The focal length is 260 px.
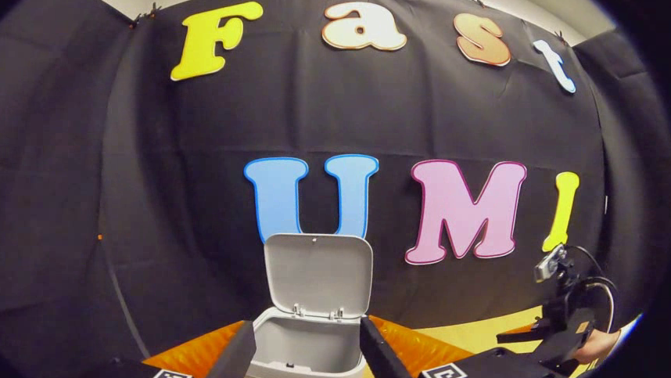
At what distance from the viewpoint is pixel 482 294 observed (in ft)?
2.146

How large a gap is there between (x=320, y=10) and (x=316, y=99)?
0.356m

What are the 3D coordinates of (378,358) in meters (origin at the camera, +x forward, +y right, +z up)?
(0.097, 0.025, -0.095)

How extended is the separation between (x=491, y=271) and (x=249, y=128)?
85.6cm

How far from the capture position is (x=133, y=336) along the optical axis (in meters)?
0.487

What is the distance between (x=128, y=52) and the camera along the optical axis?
50.6 centimetres

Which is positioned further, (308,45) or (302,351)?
(308,45)

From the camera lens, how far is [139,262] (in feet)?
1.824

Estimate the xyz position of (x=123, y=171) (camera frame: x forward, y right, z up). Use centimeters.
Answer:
(53.7, -61.0, 6.5)

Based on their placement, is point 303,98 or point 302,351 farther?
point 303,98

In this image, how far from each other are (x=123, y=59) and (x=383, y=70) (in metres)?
0.840

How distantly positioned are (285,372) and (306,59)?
0.765m

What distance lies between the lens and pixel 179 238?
25.74 inches

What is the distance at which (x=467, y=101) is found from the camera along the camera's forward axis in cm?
59.1

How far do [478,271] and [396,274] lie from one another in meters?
0.267

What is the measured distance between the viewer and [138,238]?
563 millimetres

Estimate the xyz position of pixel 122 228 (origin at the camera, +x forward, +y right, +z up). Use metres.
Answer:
(0.527, -0.615, -0.126)

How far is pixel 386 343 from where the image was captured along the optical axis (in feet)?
0.341

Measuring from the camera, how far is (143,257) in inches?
22.35

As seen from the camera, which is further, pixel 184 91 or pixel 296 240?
pixel 184 91

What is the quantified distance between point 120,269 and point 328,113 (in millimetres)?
803
